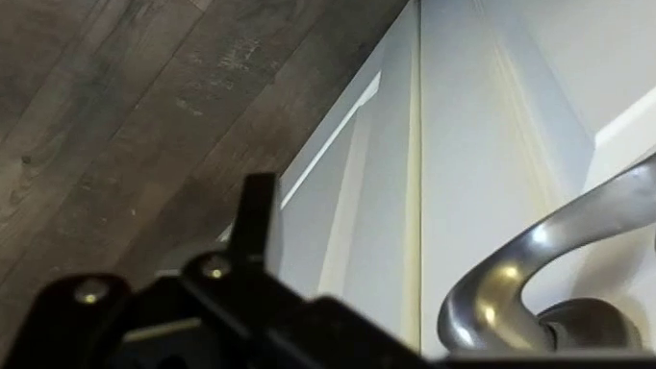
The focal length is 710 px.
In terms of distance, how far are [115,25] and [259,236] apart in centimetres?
115.7

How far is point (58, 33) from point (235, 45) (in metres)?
0.311

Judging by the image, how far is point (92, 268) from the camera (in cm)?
141.9

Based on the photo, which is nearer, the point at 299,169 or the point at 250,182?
the point at 250,182

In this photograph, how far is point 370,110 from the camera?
2.718 feet

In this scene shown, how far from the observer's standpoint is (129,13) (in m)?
1.183

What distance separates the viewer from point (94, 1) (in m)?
1.181

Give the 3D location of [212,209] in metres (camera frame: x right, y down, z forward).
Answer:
(-0.216, 0.046, 1.330)

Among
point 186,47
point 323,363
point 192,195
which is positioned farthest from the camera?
point 192,195

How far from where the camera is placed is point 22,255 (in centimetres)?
142.6

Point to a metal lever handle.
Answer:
(590, 222)

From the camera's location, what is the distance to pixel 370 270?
461mm

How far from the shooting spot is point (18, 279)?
4.758 ft

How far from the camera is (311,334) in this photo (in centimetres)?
9.3

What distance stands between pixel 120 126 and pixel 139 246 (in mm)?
249

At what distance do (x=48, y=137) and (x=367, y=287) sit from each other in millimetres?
1023

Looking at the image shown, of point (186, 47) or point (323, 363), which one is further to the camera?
point (186, 47)

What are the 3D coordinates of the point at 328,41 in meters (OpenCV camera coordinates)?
(0.001, -0.239, 1.164)
